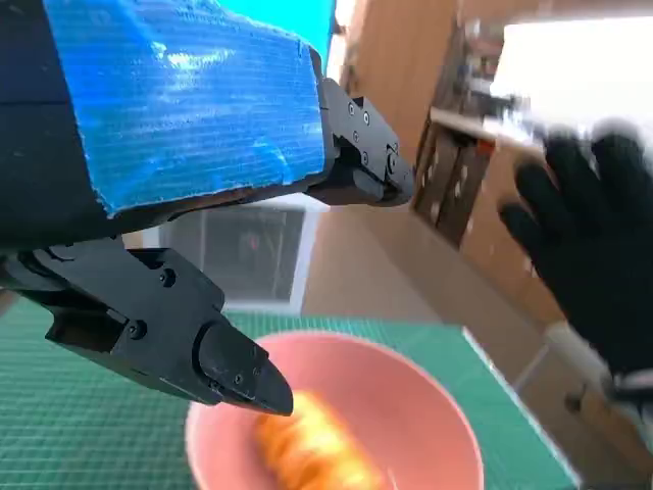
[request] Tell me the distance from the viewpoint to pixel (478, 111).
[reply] Close to 289.4 cm.
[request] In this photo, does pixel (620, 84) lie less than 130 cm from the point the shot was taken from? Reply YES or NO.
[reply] NO
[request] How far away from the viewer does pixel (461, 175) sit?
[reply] I'd estimate 273.0 cm.
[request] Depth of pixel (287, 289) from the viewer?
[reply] 153.5 cm from the camera.
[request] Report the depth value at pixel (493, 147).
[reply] I'd say 243.5 cm.
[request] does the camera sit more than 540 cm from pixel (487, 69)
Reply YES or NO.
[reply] NO
